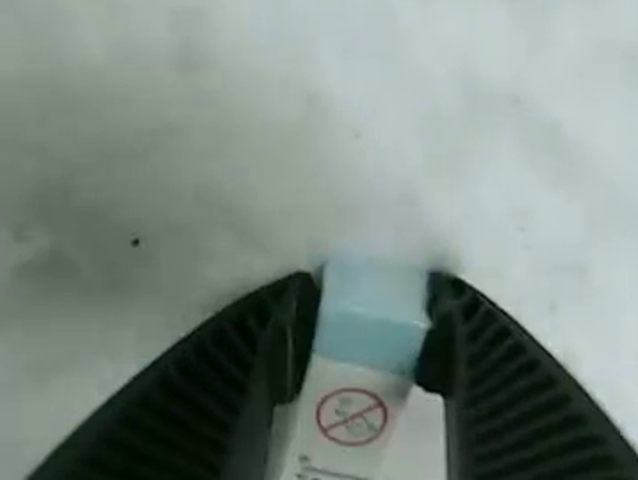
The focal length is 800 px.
* **pixel x=432, y=354 range from camera (mm):** 126
* **depth to pixel x=73, y=355 (mm):** 152
* **pixel x=483, y=238 z distance from camera (mm):** 141
